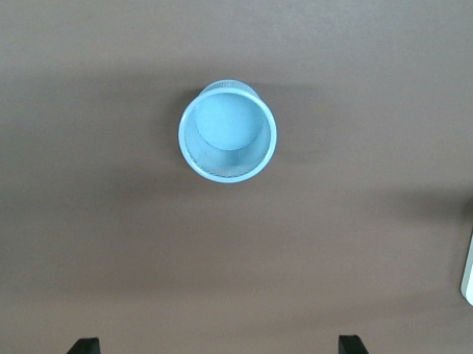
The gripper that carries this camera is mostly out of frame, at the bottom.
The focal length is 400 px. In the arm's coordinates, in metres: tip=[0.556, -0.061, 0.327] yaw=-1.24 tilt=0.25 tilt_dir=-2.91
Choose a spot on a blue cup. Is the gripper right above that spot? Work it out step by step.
Blue cup: pixel (226, 132)
Where the gripper would land: (239, 166)
Error right in the picture ≈ -0.018 m
Error up in the picture ≈ 0.019 m
Picture right, in the arm's axes = (cos(yaw), sin(yaw)) = (cos(-1.24), sin(-1.24)) = (0.325, -0.946)
Picture up, in the arm's axes = (-sin(yaw), cos(yaw)) = (0.946, 0.325)
Move = error right × picture right + error up × picture up = -0.018 × (0.325, -0.946) + 0.019 × (0.946, 0.325) = (0.012, 0.023) m
Goal = tip + move = (0.556, -0.061) + (0.012, 0.023) = (0.568, -0.038) m
Length of the move = √(0.012² + 0.023²) = 0.026 m
Lined up (within 0.02 m)? 0.026 ≥ 0.02, so no
